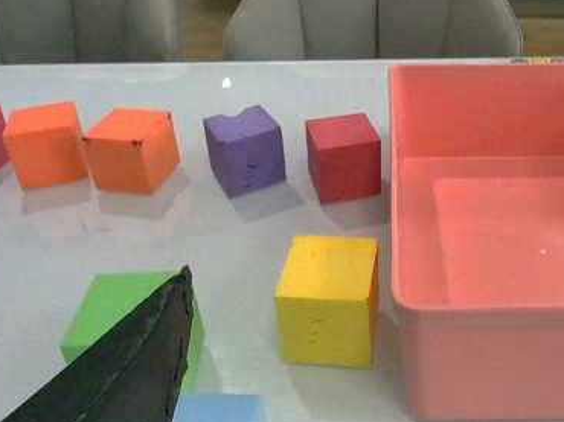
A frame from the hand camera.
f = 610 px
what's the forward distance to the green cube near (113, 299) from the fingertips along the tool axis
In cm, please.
About 20.1 centimetres.

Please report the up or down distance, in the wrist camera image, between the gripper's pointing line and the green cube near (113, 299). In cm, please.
Should be 20.1 centimetres down.

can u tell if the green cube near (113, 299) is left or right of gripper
Confirmed: left.

